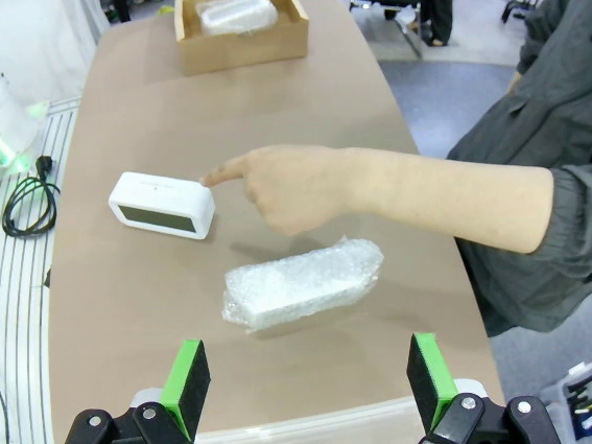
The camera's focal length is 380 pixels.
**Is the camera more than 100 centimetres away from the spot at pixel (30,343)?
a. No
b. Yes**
a. No

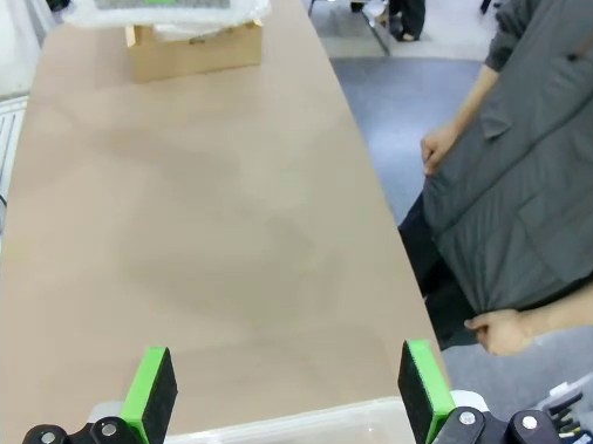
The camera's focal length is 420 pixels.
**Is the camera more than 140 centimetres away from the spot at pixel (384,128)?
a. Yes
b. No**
a. Yes

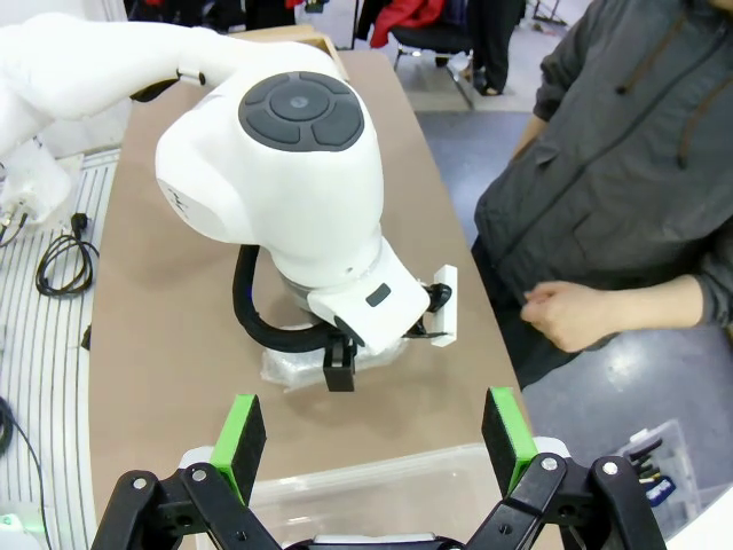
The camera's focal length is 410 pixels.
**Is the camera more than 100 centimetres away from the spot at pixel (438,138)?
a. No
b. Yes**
b. Yes

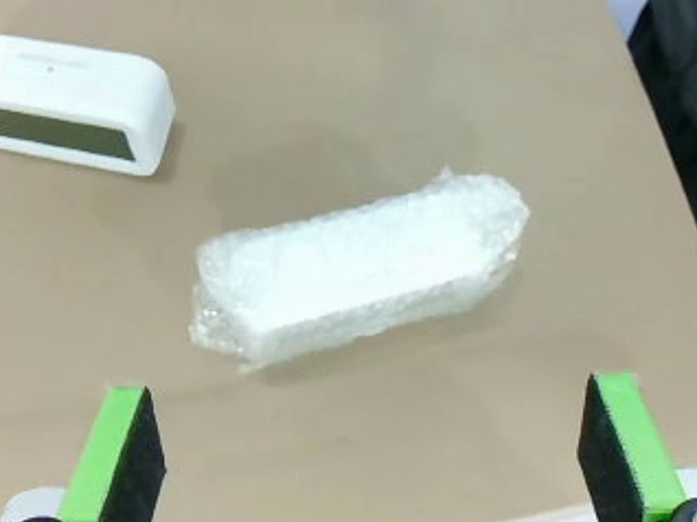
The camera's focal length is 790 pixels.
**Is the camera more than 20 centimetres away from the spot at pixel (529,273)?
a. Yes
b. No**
a. Yes

